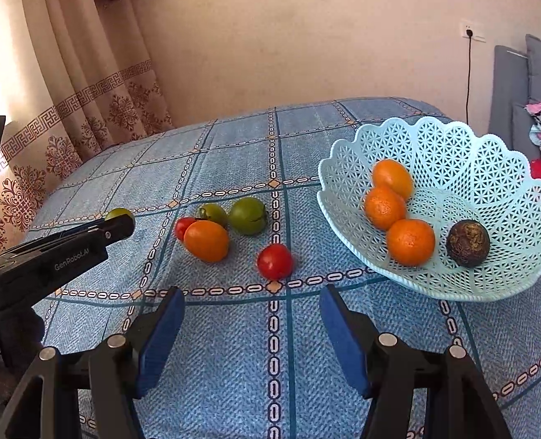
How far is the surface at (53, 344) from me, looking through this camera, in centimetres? Close to 16.4 cm.
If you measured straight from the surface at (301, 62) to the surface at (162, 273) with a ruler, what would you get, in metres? Estimated: 1.041 m.
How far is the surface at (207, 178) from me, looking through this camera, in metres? I'd say 0.316 m.
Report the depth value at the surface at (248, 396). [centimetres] About 13.5 cm.
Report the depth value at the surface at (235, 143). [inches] Somewhere near 15.4 in.
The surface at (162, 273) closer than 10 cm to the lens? No
